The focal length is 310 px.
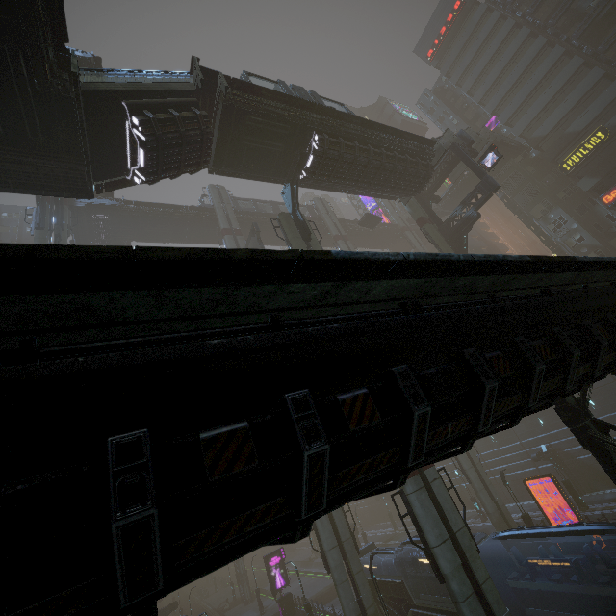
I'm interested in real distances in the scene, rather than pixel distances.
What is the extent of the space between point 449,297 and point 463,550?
13.7 m

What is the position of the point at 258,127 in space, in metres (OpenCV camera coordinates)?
(-3.02, -10.98, 18.73)

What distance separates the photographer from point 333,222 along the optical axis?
44031mm

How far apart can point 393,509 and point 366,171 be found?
5757 cm

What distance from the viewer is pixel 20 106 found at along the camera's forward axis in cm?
1185

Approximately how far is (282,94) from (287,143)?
2.69 m

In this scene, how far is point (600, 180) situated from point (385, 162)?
30702 mm

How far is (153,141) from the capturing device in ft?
46.6

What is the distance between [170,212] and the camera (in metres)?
35.4

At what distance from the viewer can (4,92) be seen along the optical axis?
37.3ft

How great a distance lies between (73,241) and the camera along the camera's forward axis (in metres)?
33.0

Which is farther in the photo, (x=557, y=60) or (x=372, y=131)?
(x=557, y=60)

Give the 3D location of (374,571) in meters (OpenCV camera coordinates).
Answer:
(5.08, 19.99, 23.39)

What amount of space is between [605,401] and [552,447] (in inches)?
290

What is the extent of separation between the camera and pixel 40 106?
12.1 metres

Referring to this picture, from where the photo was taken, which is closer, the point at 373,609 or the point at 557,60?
the point at 373,609

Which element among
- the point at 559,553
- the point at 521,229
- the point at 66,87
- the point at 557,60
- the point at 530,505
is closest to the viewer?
the point at 66,87

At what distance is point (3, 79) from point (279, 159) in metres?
13.5

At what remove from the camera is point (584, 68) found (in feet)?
119

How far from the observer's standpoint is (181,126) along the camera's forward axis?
49.2 ft

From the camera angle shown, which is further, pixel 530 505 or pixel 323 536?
pixel 530 505

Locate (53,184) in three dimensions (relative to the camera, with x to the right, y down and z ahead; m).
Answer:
(-11.53, -5.60, 13.95)

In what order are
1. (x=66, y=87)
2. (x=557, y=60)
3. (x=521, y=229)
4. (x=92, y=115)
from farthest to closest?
(x=521, y=229) → (x=557, y=60) → (x=92, y=115) → (x=66, y=87)
